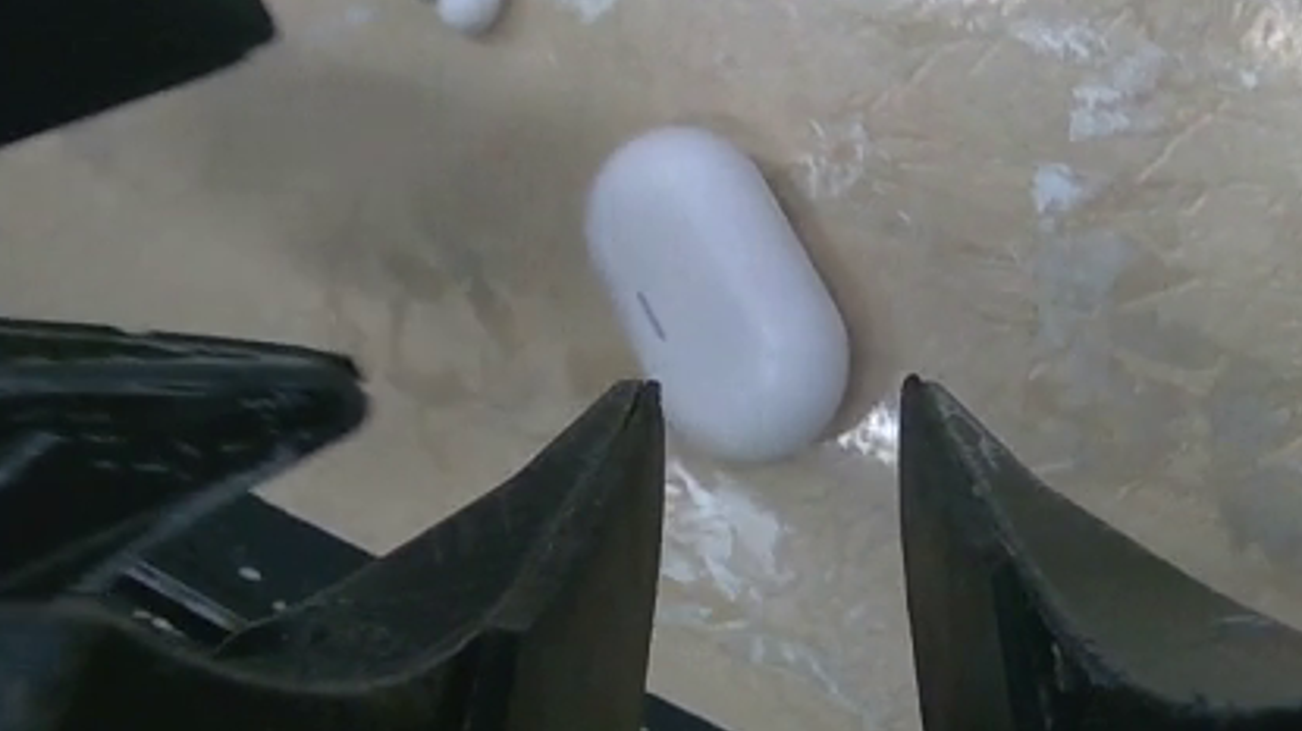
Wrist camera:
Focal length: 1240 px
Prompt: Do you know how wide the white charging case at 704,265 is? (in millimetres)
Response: 37 mm

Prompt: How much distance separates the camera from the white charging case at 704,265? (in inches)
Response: 8.9 in

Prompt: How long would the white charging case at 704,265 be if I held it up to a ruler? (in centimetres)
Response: 6.5 cm

